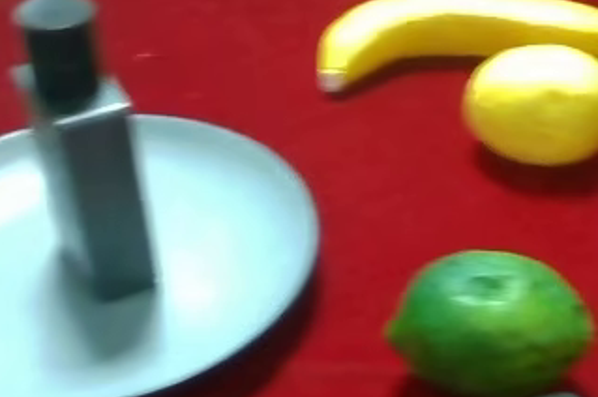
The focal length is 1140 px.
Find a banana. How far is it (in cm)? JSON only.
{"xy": [463, 23], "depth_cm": 70.8}
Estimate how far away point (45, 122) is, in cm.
47.2
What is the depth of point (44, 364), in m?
0.518
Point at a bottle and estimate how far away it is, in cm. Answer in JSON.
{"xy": [90, 163], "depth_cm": 48.9}
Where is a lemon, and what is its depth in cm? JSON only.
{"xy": [542, 100], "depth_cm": 60.5}
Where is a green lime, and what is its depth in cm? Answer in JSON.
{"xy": [492, 323], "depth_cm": 47.4}
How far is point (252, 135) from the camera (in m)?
0.660
